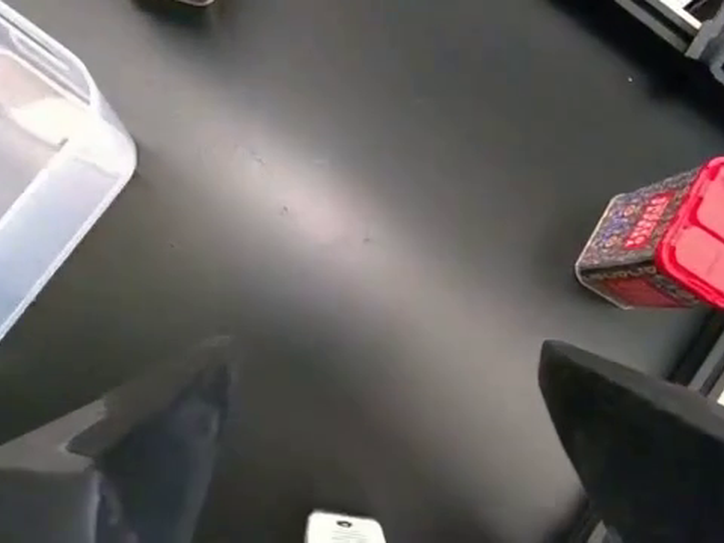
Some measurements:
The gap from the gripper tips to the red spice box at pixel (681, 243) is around 0.207 meters.
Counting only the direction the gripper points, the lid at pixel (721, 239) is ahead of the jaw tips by 0.133 meters.
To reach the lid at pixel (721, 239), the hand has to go right.
